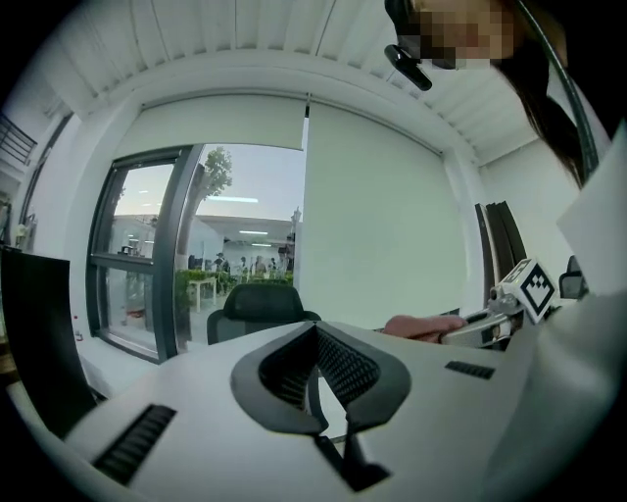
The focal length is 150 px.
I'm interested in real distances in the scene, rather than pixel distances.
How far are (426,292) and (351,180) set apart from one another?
1.05 metres

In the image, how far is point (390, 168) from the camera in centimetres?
107.1

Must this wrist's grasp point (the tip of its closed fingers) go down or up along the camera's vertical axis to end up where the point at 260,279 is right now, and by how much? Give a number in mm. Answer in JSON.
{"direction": "down", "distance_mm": 118}

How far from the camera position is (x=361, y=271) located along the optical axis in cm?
88.3

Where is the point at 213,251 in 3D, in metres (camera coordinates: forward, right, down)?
(0.787, -0.599, 0.007)

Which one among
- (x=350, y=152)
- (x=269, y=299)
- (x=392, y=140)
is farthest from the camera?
(x=392, y=140)

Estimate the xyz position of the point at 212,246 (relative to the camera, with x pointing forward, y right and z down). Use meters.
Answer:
(0.787, -0.607, -0.022)

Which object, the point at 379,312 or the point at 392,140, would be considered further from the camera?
the point at 392,140

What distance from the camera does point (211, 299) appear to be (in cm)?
76.7

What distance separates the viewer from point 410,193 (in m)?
1.09

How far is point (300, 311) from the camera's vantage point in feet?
2.21

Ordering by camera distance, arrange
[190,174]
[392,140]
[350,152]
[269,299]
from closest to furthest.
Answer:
[269,299] → [190,174] → [350,152] → [392,140]

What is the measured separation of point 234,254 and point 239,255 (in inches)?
1.21

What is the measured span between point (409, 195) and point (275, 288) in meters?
1.24

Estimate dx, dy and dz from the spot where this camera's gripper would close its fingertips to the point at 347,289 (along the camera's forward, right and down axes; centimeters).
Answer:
(73.8, 19.4, 18.1)

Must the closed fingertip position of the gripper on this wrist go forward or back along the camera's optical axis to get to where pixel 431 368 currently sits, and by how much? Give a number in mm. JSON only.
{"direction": "back", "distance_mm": 64}

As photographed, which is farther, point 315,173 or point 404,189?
point 404,189

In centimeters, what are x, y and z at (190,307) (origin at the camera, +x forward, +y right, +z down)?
(73.6, -76.8, 35.8)

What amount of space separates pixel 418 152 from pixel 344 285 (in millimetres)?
1653

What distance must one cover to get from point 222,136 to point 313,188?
2.477ft

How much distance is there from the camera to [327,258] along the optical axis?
847 millimetres

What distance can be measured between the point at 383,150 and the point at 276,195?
1.03m

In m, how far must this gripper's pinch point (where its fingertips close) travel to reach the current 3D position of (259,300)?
0.61

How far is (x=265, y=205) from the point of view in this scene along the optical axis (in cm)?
85.0

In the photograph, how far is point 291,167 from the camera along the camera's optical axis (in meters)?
0.89

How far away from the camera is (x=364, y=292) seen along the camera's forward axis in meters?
0.87

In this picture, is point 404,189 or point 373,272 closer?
point 373,272
